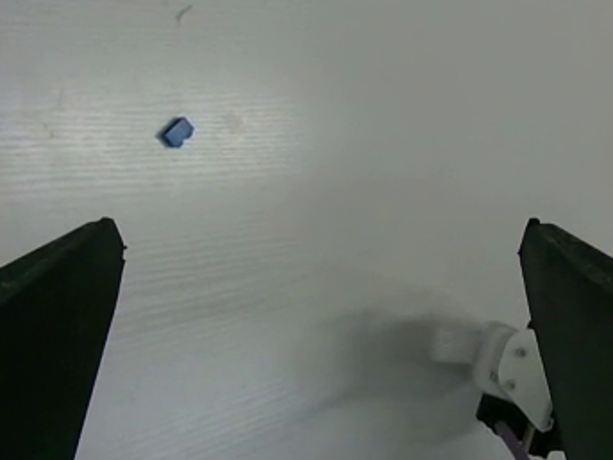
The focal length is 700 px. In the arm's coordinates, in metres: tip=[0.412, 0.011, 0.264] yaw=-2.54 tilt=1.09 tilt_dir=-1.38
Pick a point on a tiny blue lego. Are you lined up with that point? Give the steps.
Tiny blue lego: pixel (177, 129)
Where the gripper would land if lowered vertically: (29, 218)
Offset right in the image: about 0.077 m
Offset up in the image: about 0.049 m
Image right, in the arm's axes = (cos(yaw), sin(yaw)) = (cos(-2.54), sin(-2.54)) = (-0.824, -0.566)
Image up, in the arm's axes = (-sin(yaw), cos(yaw)) = (0.566, -0.824)
Move = offset right * image right + offset up * image up = 0.077 * (-0.824, -0.566) + 0.049 * (0.566, -0.824) = (-0.036, -0.084) m
Goal = tip + move = (0.412, 0.011) + (-0.036, -0.084) = (0.376, -0.073) m
Distance to move = sqrt((-0.036)^2 + (-0.084)^2) = 0.091 m
Lined up (within 0.02 m)? 0.091 >= 0.02, so no
